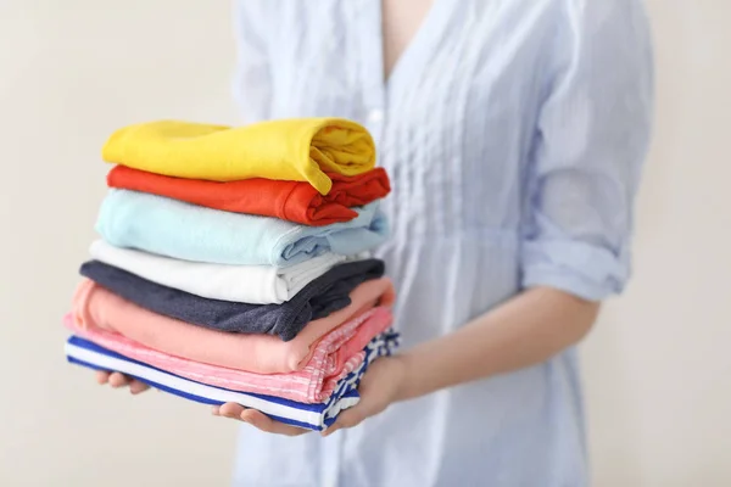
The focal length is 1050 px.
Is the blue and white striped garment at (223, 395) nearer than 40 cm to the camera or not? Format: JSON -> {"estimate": false}
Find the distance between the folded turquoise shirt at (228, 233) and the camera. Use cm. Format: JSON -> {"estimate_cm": 89}
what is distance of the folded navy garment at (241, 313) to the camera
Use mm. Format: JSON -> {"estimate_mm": 896}
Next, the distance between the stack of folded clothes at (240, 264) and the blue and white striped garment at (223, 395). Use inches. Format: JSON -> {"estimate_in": 5}
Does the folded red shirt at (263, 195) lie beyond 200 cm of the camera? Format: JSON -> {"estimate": false}
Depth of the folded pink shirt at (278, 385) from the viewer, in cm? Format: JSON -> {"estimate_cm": 89}
